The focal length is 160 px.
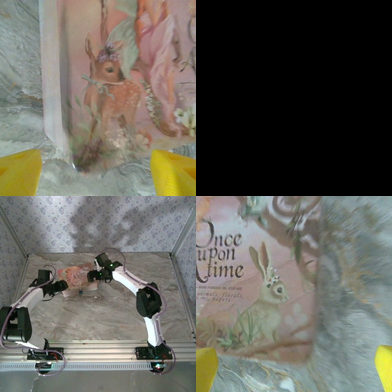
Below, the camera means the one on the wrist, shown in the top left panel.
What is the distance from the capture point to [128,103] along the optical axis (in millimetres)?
115

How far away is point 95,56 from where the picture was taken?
100mm

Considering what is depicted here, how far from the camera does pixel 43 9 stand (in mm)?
166

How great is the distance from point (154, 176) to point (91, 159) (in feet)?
0.12

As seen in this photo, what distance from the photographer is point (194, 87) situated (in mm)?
158

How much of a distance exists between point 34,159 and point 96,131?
0.04 metres

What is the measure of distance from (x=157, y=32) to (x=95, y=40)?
0.06 metres

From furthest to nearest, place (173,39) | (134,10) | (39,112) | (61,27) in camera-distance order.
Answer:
(39,112)
(173,39)
(134,10)
(61,27)

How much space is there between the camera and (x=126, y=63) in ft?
0.37

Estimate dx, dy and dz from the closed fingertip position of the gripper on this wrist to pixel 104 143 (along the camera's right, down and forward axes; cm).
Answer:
(0.6, -0.5, 1.2)

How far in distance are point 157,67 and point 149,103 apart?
3.0cm

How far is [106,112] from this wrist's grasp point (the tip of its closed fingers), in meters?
0.03

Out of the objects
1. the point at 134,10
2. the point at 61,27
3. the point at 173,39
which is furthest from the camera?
the point at 173,39

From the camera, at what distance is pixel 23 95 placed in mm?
158

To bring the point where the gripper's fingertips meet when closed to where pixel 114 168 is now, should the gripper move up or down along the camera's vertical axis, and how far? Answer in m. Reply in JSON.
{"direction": "down", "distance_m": 0.060}

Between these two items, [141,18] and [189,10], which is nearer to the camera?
[141,18]

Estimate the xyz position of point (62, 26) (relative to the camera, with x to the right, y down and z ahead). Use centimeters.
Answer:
(-2.1, -4.1, 9.2)

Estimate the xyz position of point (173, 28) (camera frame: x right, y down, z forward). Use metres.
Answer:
(0.066, -0.060, 0.140)

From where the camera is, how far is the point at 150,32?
125 millimetres

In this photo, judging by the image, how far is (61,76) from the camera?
0.10 m

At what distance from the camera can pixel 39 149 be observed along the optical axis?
166 mm

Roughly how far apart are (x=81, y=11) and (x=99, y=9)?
13 mm

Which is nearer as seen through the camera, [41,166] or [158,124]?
[41,166]

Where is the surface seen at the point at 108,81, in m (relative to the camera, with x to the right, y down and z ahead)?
(0.007, -0.011, 0.105)

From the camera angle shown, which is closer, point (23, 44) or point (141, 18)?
point (141, 18)

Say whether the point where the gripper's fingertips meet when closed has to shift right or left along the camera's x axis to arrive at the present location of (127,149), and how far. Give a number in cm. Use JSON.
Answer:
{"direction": "right", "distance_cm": 2.2}

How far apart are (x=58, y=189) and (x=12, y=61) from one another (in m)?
0.15
